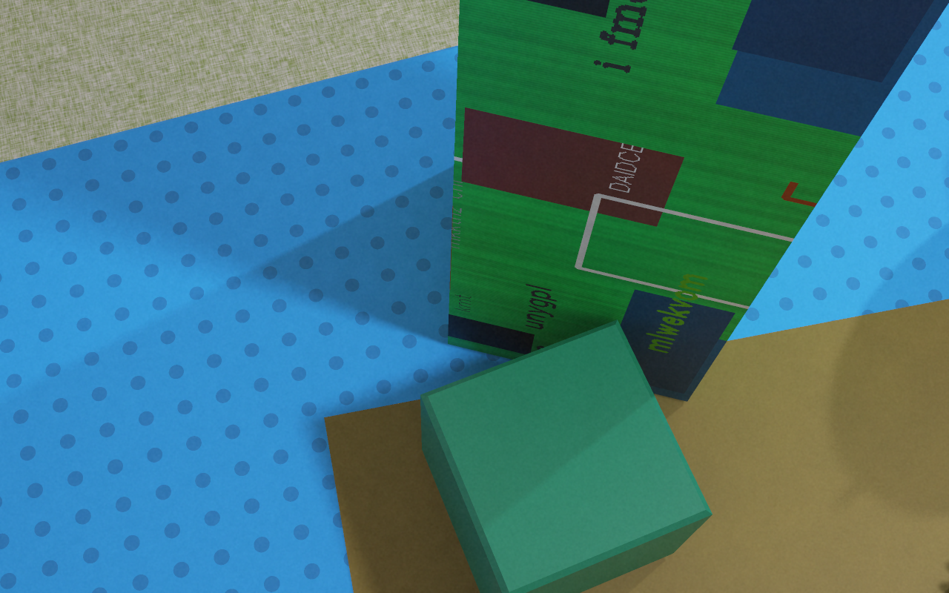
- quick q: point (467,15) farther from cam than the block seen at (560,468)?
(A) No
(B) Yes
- (A)
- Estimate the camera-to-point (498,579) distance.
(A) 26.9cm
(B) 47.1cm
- (A)
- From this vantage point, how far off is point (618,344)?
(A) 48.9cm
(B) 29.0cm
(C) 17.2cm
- (B)
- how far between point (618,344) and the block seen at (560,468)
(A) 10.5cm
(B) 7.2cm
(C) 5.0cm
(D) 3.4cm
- (D)
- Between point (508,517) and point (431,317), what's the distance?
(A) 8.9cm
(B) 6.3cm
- (A)
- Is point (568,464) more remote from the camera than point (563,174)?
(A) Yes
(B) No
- (A)
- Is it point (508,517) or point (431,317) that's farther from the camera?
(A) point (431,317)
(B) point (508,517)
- (A)
